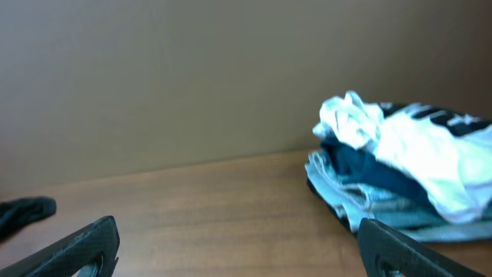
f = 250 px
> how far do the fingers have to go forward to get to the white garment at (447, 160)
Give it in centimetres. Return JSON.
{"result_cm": 19.3}
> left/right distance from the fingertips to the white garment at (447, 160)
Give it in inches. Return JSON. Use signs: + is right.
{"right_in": 9.7}
